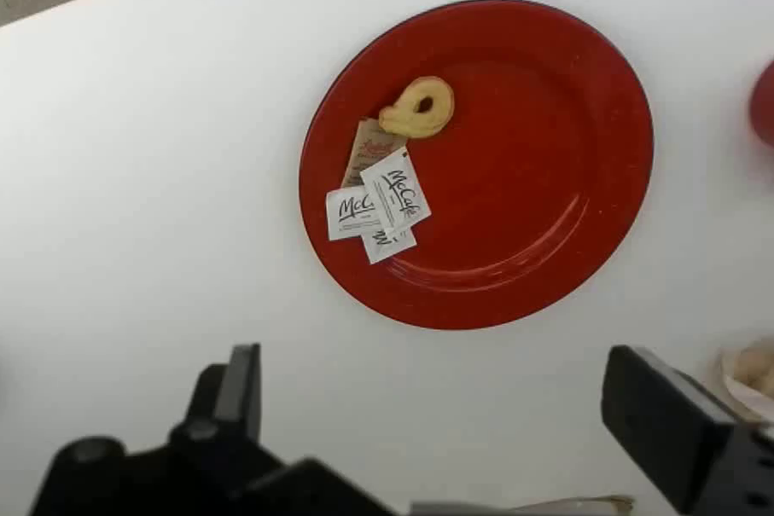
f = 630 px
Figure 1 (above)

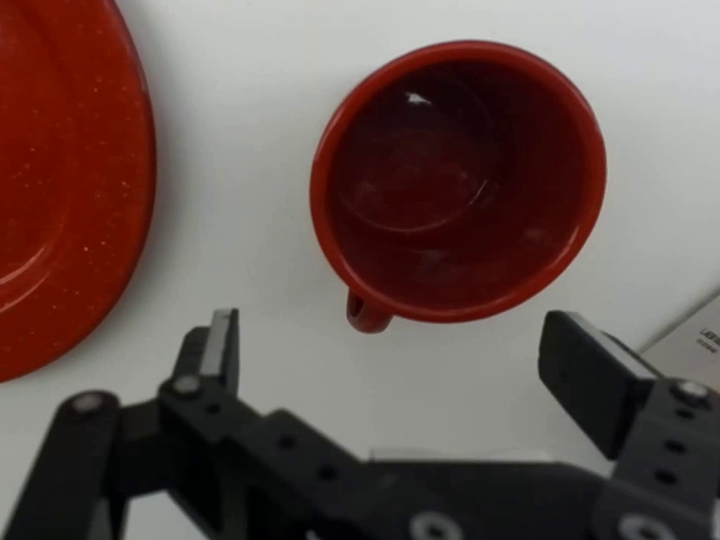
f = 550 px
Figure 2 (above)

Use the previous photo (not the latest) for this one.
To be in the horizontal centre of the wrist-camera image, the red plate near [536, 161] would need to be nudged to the left.
